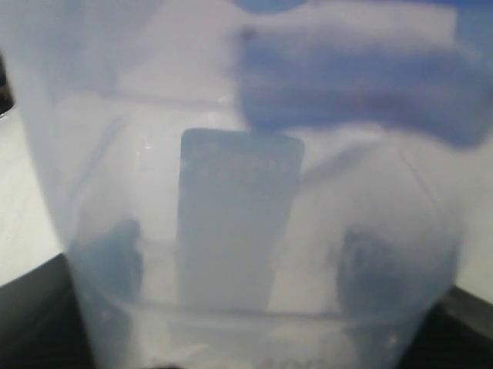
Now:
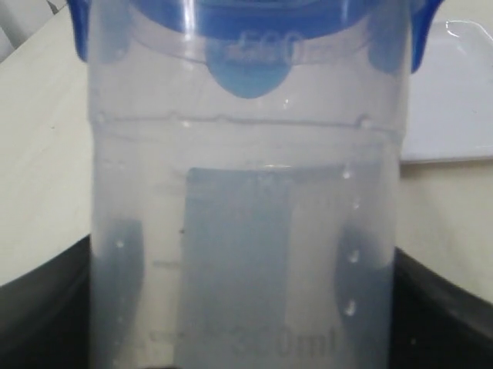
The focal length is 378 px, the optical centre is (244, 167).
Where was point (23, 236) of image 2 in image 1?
out of view
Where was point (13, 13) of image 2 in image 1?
out of view
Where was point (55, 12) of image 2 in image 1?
out of view
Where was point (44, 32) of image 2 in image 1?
out of view
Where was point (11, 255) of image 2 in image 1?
out of view
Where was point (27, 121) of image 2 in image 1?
out of view
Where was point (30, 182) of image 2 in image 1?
out of view
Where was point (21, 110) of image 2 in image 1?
out of view
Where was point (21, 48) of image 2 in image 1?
out of view
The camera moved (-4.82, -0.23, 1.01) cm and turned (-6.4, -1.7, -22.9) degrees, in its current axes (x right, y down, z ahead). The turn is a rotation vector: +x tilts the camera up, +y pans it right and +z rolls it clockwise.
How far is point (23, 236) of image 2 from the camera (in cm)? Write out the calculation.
Match in image 1: out of view, so can't triangulate
Estimated depth ≈ 24.0 cm
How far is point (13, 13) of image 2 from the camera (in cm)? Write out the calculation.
Match in image 1: out of view, so can't triangulate
Estimated depth ≈ 58.9 cm
